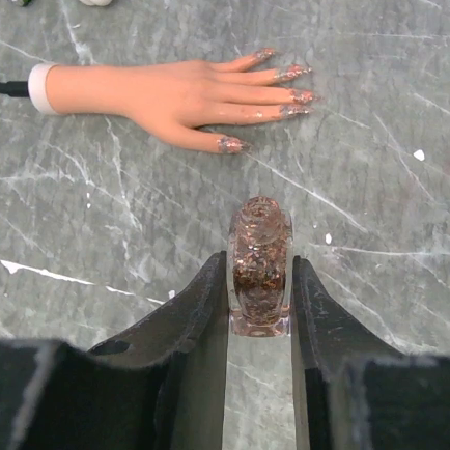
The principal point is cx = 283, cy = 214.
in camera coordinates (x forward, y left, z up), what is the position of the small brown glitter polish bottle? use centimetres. (13.1, 0.7, -1.6)
